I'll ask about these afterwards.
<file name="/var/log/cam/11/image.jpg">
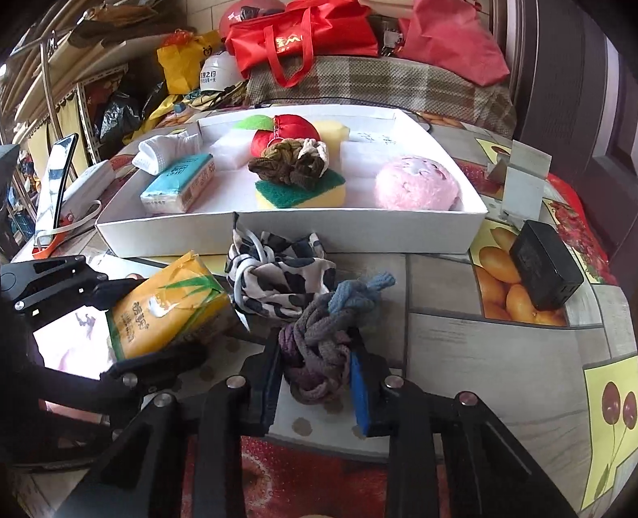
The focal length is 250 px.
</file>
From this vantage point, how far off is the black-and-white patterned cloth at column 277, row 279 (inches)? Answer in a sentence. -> It's about 4.6 in away.
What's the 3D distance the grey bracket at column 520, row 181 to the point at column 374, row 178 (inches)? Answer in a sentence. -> I get 6.5 in.
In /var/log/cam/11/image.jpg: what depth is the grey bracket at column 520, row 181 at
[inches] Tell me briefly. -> Approximately 7.6 in.
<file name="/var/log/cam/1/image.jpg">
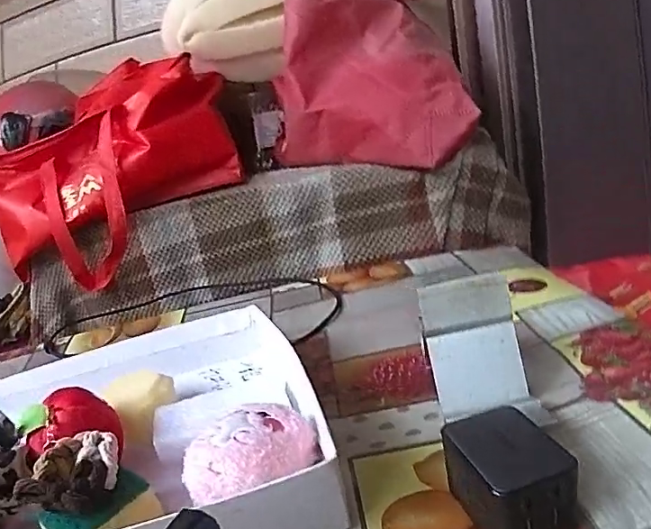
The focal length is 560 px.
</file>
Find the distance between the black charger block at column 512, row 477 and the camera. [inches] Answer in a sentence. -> The black charger block at column 512, row 477 sits about 7.9 in away.
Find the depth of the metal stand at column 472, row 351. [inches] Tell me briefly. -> Looks like 12.7 in.
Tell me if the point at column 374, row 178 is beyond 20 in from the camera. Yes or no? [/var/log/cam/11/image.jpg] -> No.
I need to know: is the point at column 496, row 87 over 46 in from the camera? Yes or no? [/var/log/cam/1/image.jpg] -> No.
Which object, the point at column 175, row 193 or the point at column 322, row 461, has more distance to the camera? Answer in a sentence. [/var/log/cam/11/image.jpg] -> The point at column 175, row 193 lies farther out.
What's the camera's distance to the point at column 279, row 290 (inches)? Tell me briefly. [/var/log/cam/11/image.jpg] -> 4.6 in.
